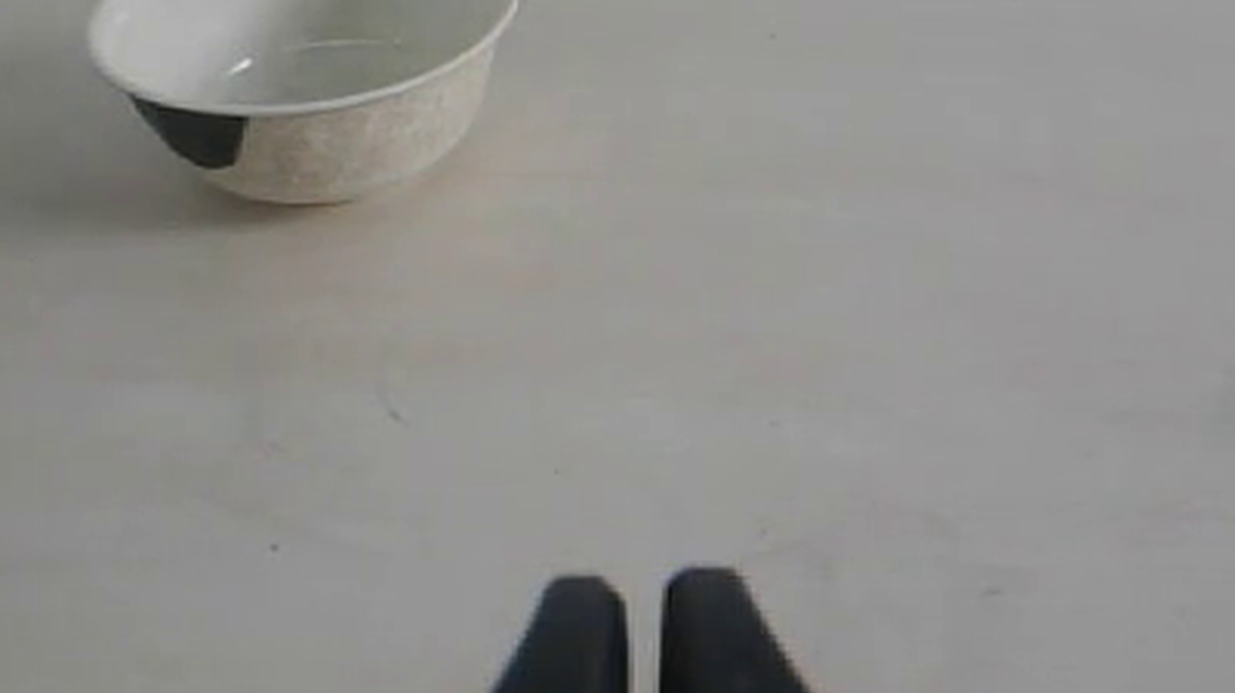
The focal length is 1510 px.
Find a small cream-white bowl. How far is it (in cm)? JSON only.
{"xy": [306, 60], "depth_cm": 50.2}
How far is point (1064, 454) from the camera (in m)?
0.37
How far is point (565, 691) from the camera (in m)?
0.09
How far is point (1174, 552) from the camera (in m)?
0.34
